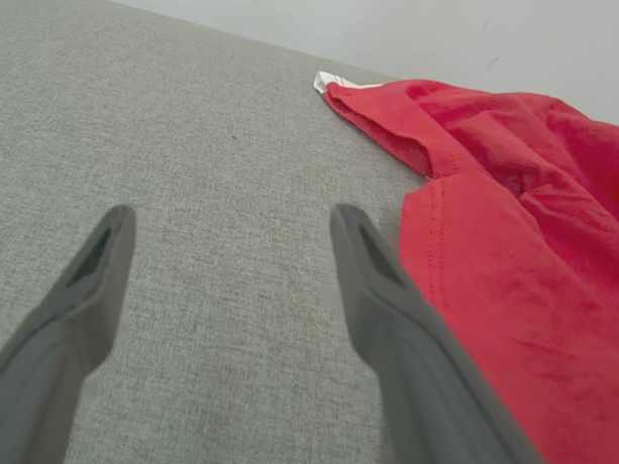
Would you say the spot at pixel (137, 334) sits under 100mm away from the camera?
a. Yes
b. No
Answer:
b
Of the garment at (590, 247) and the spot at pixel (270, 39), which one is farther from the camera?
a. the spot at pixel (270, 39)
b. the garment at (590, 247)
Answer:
a
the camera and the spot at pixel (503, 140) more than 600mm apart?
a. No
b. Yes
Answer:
a
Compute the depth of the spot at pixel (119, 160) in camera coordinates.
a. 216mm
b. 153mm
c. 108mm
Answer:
a
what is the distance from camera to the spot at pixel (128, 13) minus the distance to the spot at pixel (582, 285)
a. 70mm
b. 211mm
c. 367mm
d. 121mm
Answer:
d
